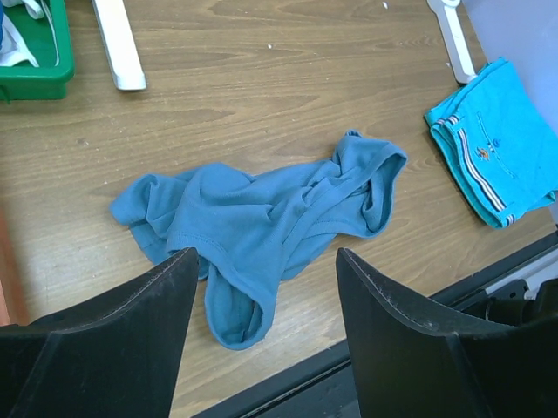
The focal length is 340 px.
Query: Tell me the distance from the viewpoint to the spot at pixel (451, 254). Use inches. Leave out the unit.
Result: 20.7
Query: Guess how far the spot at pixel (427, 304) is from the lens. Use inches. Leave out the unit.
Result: 3.4
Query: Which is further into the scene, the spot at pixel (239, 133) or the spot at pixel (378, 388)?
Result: spot at pixel (239, 133)
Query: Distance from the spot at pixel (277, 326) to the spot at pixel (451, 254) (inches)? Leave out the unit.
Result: 12.0
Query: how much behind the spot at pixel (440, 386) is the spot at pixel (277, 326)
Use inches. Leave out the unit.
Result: 13.3
